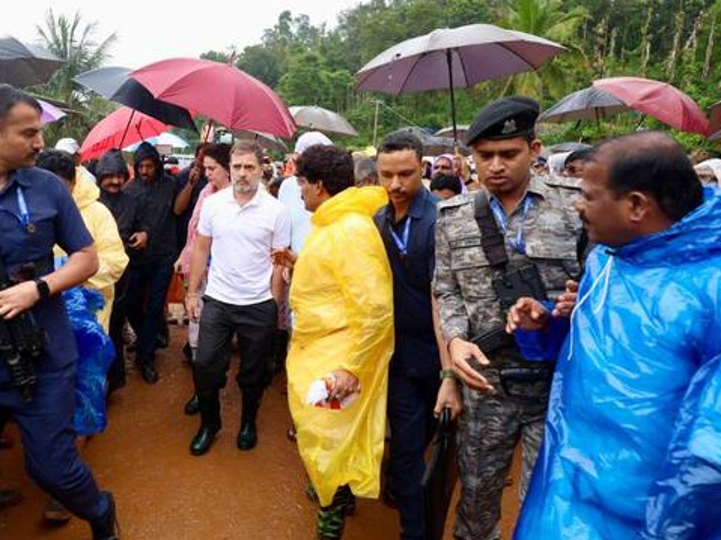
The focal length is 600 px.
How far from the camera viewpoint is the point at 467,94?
27.4 meters

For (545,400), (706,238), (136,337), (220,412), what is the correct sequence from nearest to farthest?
1. (706,238)
2. (545,400)
3. (220,412)
4. (136,337)

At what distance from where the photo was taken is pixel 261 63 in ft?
210

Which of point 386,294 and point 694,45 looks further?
point 694,45

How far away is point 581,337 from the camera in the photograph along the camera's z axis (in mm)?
1595

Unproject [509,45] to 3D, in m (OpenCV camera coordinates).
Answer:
(1.10, -1.67, 4.58)

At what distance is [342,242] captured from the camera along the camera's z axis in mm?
2793

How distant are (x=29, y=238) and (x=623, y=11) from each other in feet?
129

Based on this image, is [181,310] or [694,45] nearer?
[181,310]

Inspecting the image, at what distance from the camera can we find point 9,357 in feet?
7.26

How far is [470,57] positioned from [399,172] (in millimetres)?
2681

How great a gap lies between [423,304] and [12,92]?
1.99 metres

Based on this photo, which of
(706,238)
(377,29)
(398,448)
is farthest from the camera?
(377,29)

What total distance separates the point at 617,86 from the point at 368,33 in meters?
37.8

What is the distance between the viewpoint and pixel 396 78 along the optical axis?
4949 mm

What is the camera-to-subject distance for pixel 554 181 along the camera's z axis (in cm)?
250

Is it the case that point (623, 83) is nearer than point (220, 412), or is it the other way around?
point (220, 412)

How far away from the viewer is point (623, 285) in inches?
60.3

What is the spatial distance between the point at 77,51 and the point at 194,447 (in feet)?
90.1

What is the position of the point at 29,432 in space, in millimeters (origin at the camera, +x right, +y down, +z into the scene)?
(-1354, 666, 2338)

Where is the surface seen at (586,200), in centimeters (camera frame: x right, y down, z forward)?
(57, -18, 158)

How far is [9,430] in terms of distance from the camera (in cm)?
395

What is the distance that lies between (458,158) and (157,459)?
11.9ft
